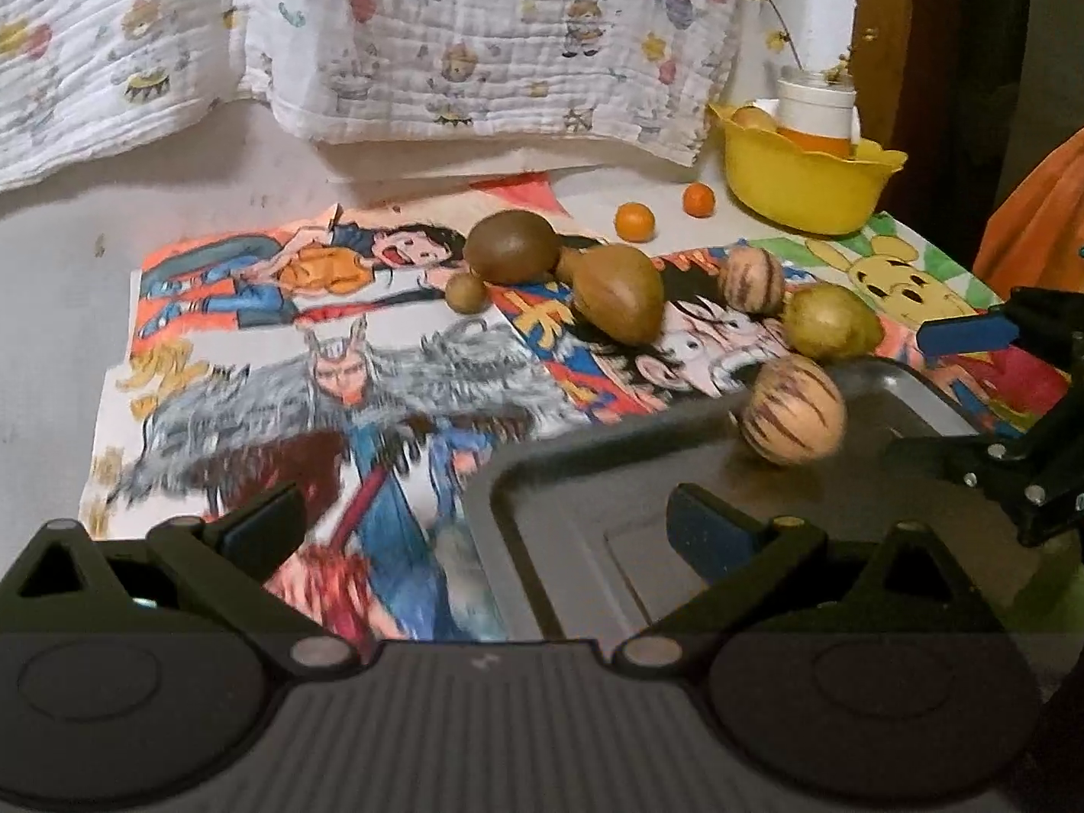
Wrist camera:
Q1. In this wrist-camera shot, is the large brown kiwi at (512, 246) to the right or the left of the white jar?
A1. left

Q2. If the yellow bowl at (822, 194) were picked up and set down at the large brown kiwi, which way would it have moved across the image: left or right?
A2. left

Q3. which direction does the striped fruit at (792, 421) need to be dragged to reach the large brown kiwi, right or left?
A3. left

